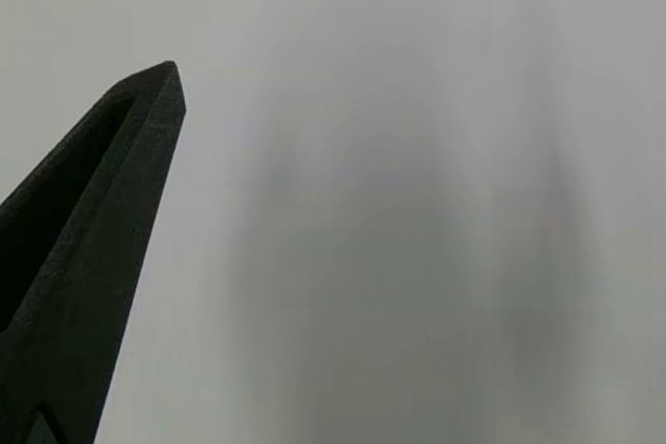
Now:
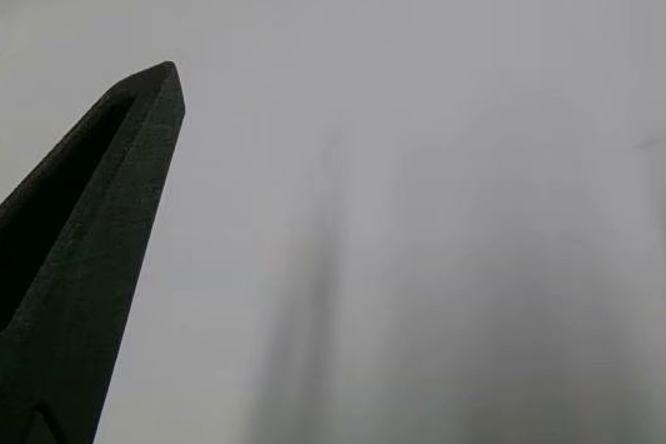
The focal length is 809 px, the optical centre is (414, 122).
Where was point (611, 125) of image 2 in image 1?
[471, 172]
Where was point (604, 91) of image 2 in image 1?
[469, 133]
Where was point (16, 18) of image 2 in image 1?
out of view
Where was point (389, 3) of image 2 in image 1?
[285, 2]
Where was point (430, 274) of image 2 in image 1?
[307, 317]
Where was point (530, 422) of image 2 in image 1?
out of view
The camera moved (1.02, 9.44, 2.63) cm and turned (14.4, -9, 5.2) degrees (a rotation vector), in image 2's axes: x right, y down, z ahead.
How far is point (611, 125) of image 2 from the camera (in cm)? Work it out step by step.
Match in image 1: (471, 172)
Lens distortion: small
Corrected for the turn = (471, 172) rotated by (-14.4, 9, -5.2) degrees = (622, 376)
Disparity in y = 376 - 125 = 251 px
Pixels from centre = 376 - 122 = 254 px
Depth = (focal length × move down - pixels from centre × move ahead) / disparity = (809 × 9.44 - 254 × 2.63) / 251 = (7636.96 - 668.02) / 251 = 6968.94 / 251 = 27.8 cm
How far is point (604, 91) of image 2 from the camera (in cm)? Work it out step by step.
Match in image 1: (469, 133)
Lens distortion: small
Corrected for the turn = (469, 133) rotated by (-14.4, 9, -5.2) degrees = (614, 333)
Disparity in y = 333 - 91 = 242 px
Pixels from centre = 333 - 122 = 211 px
Depth = (focal length × move down - pixels from centre × move ahead) / disparity = (809 × 9.44 - 211 × 2.63) / 242 = (7636.96 - 554.93) / 242 = 7082.03 / 242 = 29.3 cm
